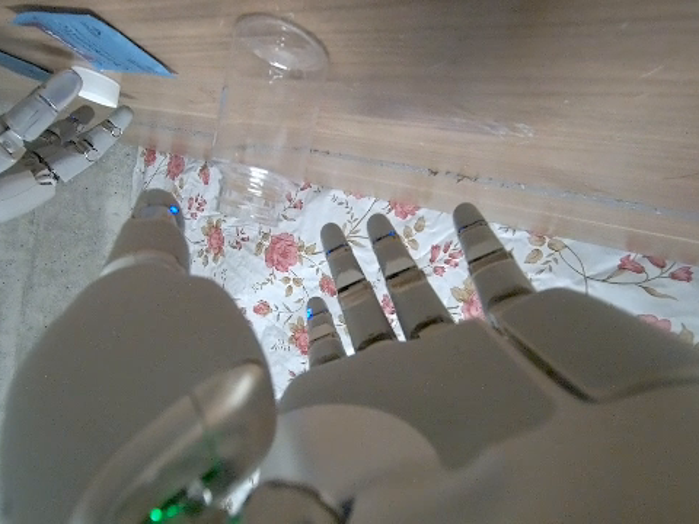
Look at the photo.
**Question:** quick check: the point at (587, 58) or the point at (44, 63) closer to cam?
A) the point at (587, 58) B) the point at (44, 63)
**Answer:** A

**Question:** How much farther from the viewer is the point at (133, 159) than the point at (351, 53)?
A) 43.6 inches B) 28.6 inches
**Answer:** B

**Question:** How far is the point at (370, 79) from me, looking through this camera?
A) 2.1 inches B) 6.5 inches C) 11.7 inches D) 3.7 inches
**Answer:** B

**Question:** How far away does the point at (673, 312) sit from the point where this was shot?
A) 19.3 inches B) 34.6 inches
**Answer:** A

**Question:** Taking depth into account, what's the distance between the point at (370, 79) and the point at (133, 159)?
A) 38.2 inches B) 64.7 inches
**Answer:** A

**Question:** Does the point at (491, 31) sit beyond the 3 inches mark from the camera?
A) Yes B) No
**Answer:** A

